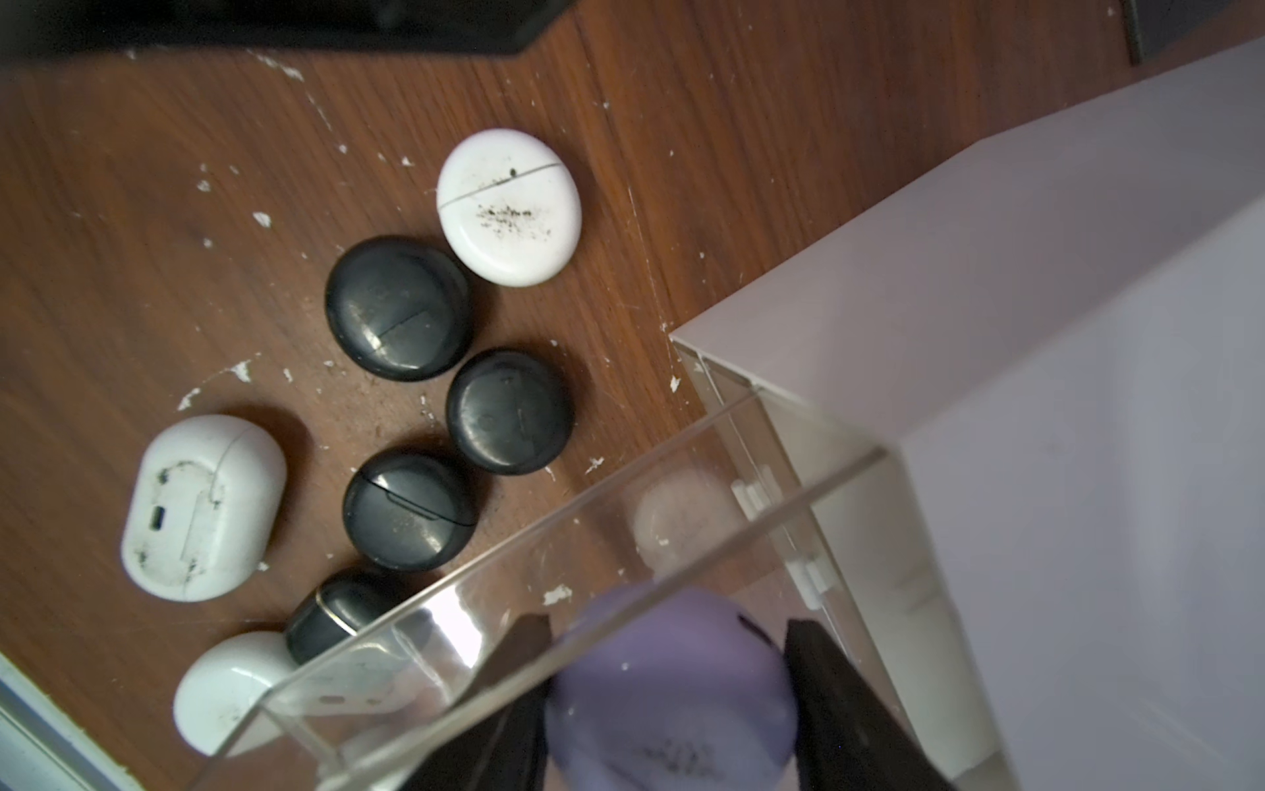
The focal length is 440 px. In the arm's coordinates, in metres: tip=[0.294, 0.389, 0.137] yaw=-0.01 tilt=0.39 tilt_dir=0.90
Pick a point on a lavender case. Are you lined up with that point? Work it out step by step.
Lavender case: pixel (675, 693)
Where the gripper would land: (656, 650)
Error right in the image ≈ -0.001 m
Error up in the image ≈ 0.006 m (measured parallel to the ground, though from here the point appears below the landing spot)
Image right, in the arm's axes = (cos(yaw), sin(yaw)) = (cos(-0.01), sin(-0.01)) = (1.000, -0.010)
Image up, in the arm's axes = (-sin(yaw), cos(yaw)) = (0.010, 1.000)
Move = error right × image right + error up × image up = -0.001 × (1.000, -0.010) + 0.006 × (0.010, 1.000) = (-0.001, 0.006) m
New position = tip + move = (0.294, 0.389) + (-0.001, 0.006) = (0.293, 0.395) m
Length of the move = √((-0.001)² + 0.006²) = 0.006 m
Lined up (within 0.02 m)? 0.006 < 0.02, so yes
